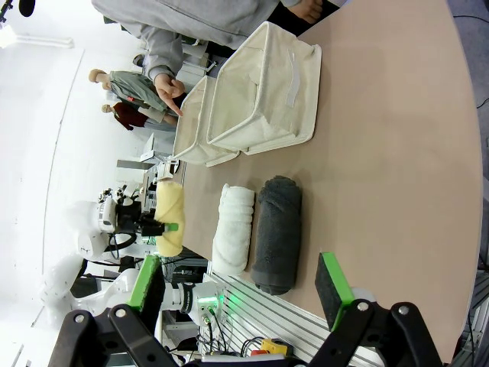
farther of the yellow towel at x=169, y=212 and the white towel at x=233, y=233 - The yellow towel
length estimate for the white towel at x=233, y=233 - 0.207 m
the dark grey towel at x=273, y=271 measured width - 0.080 m
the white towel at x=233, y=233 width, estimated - 0.079 m
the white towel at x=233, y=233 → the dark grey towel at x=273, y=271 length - 0.185 m
